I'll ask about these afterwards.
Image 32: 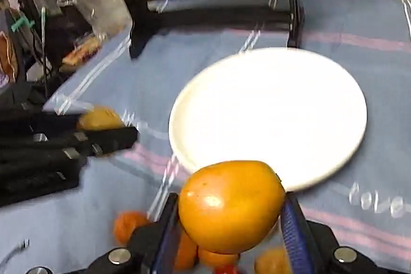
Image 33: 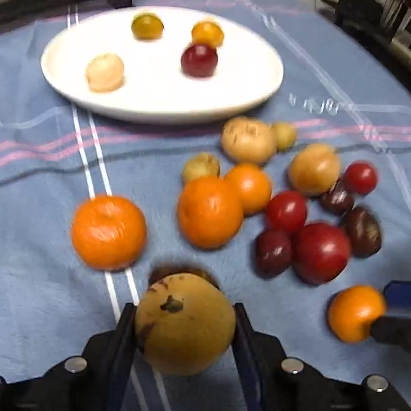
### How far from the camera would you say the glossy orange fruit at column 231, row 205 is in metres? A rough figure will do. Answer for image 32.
0.10 m

